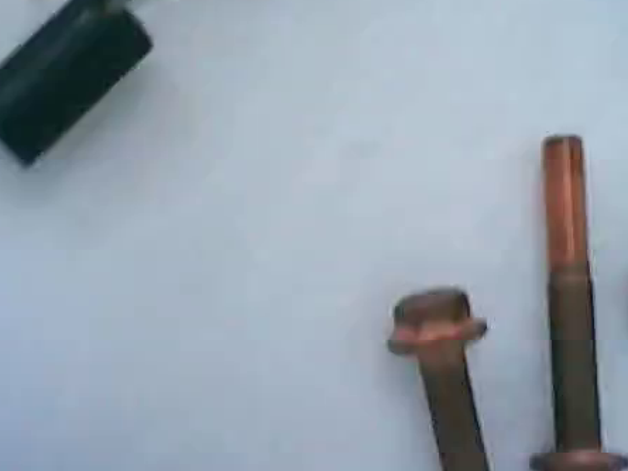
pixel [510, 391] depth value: 28.4 centimeters
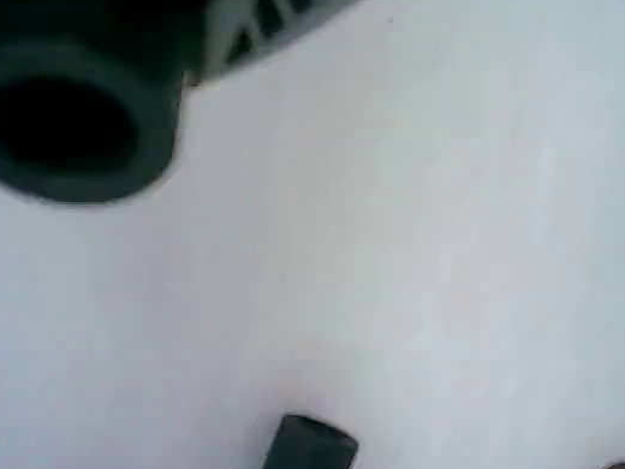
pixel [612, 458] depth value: 20.6 centimeters
